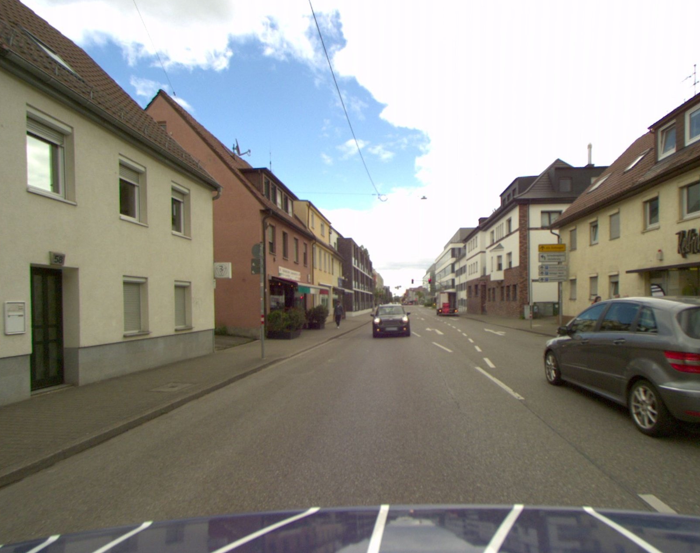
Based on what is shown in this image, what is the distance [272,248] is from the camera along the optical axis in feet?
62.7

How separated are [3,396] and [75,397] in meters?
1.23

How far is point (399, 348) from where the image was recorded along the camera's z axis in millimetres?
14051

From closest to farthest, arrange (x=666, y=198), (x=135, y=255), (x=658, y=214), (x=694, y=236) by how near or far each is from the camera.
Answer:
(x=135, y=255) → (x=694, y=236) → (x=666, y=198) → (x=658, y=214)

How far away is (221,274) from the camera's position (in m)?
12.9

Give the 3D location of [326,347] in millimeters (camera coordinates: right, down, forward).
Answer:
(-867, 2885, 15943)

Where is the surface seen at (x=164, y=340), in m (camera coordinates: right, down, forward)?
(-4.55, 1.62, 10.23)

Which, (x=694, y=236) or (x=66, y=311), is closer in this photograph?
(x=66, y=311)

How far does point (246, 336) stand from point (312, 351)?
373cm

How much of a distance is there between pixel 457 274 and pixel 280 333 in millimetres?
61736

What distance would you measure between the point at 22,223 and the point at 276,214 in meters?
11.5

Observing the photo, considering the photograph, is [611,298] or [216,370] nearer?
[216,370]

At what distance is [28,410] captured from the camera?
259 inches

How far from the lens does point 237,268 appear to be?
17.1 metres

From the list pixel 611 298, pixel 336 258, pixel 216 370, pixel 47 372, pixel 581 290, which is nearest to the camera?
pixel 47 372

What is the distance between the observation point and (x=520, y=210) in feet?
99.4

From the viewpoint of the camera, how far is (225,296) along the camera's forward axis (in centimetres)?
1717

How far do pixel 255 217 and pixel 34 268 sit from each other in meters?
10.5

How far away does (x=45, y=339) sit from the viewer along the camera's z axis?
738 cm

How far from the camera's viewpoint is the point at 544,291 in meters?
29.6

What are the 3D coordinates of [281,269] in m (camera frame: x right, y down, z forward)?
(-3.20, -0.29, 19.80)

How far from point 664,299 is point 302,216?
64.2 ft

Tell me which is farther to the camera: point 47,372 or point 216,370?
point 216,370
